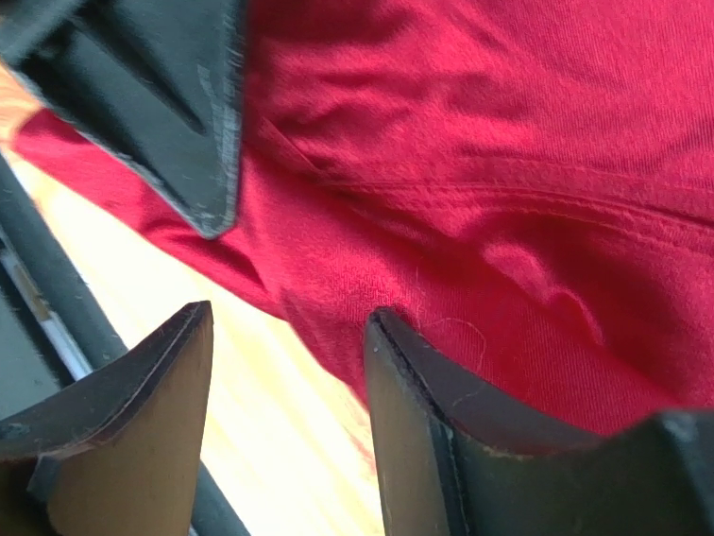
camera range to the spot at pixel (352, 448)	0.209m
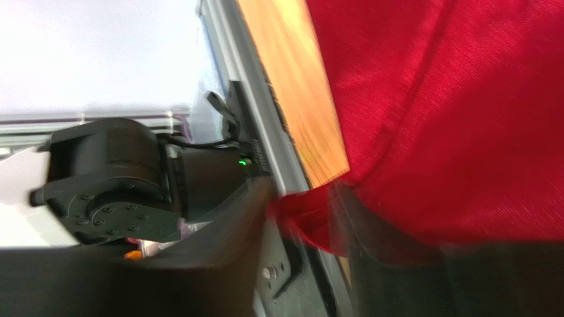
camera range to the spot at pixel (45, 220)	0.235m
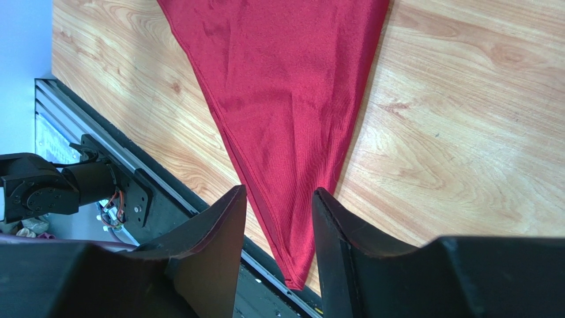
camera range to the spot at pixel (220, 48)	0.308m
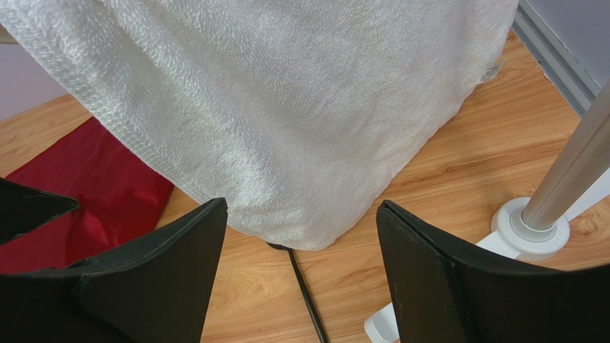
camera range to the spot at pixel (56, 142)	0.646m
